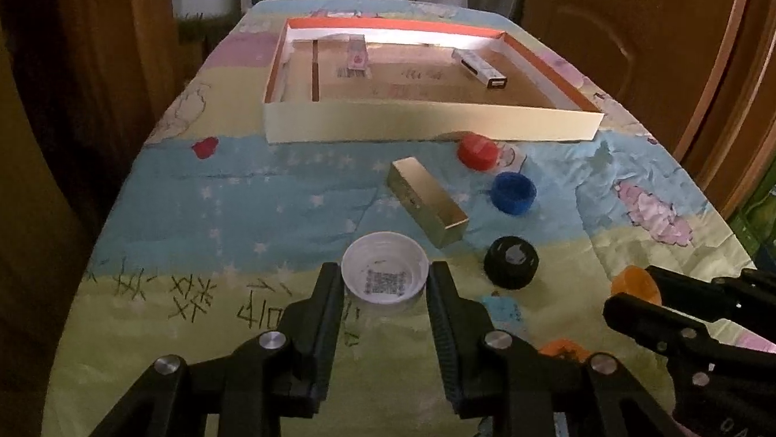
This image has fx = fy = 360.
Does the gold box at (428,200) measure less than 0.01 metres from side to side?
no
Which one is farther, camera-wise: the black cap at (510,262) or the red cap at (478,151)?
the red cap
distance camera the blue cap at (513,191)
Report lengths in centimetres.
22.8 centimetres
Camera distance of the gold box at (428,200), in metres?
0.202 metres
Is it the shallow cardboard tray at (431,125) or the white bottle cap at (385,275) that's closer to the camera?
the white bottle cap
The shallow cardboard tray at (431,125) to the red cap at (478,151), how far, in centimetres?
4.1 centimetres
